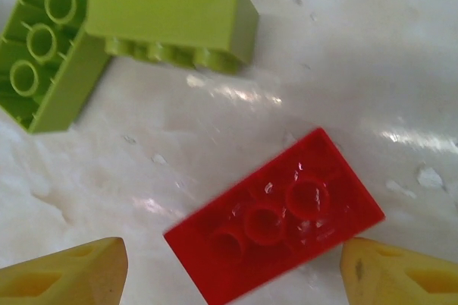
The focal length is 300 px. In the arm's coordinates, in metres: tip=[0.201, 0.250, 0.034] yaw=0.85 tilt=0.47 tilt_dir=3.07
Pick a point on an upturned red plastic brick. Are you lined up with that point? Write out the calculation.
Upturned red plastic brick: pixel (277, 216)
Spot straight below the gripper: (236, 248)
Offset right in the image: about 0.013 m
Offset up in the image: about 0.011 m
Image right, in the arm's axes = (cos(yaw), sin(yaw)) = (cos(0.85), sin(0.85)) = (0.660, 0.751)
Image up, in the arm's axes = (-sin(yaw), cos(yaw)) = (-0.751, 0.660)
Move = offset right * image right + offset up * image up = 0.013 * (0.660, 0.751) + 0.011 * (-0.751, 0.660) = (0.000, 0.017) m
Goal = tip + move = (0.201, 0.250) + (0.000, 0.017) = (0.201, 0.267) m
Length of the move = sqrt(0.000^2 + 0.017^2) = 0.017 m
Lined up (within 0.02 m)? 0.017 < 0.02, so yes
